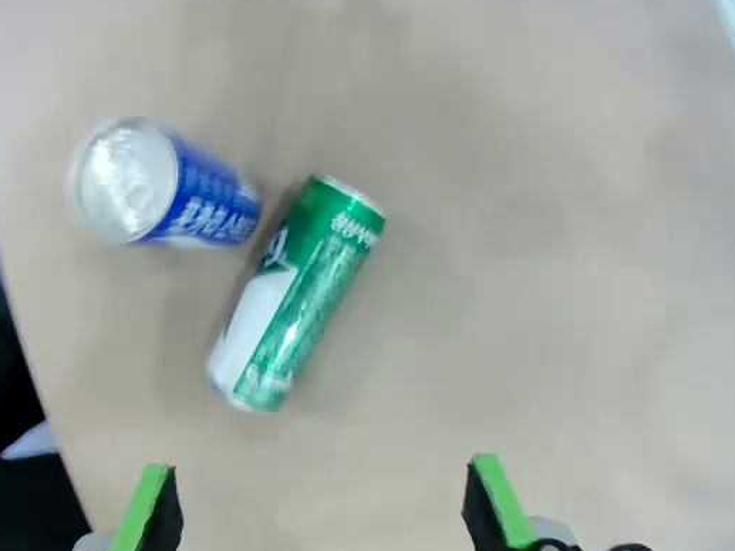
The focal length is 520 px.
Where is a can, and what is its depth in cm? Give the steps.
Location: (331, 227)
Opposite edges: (230, 402), (353, 189)
Apparent size = √((353 - 230)² + (402 - 189)²) = 246 px
Actual size ≈ 13.3 cm
Distance = focal length × actual size / apparent size = 520 × 13.3 / 246 = 28.1 cm
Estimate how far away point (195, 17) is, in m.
0.310
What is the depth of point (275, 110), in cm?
31.0
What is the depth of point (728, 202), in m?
0.271
